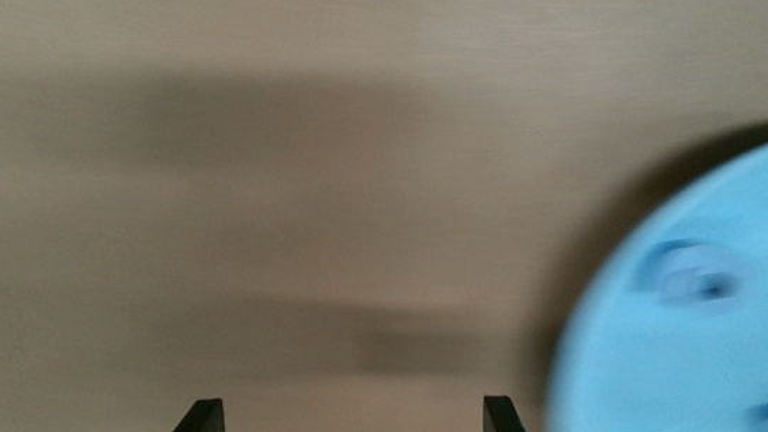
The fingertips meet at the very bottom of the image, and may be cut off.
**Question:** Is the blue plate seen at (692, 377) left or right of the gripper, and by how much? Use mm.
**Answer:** Right by 128 millimeters

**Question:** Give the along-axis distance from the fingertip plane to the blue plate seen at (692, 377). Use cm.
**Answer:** Roughly 4.2 centimeters

